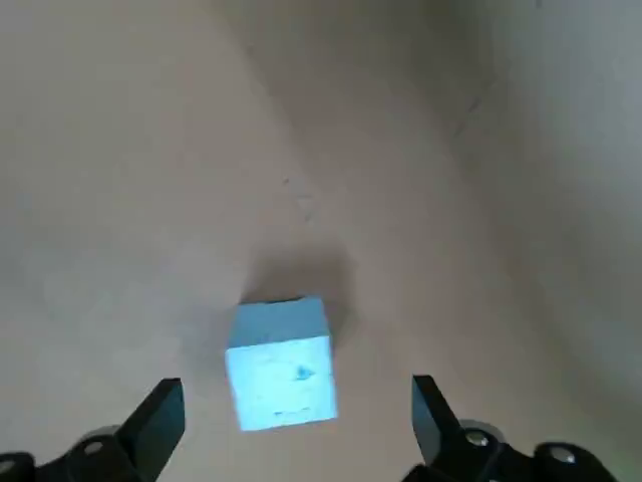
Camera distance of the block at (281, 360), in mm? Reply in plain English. Approximately 234 mm.
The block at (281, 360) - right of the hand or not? No
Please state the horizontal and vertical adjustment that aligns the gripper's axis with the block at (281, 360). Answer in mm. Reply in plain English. Move 16 mm left and 25 mm down.
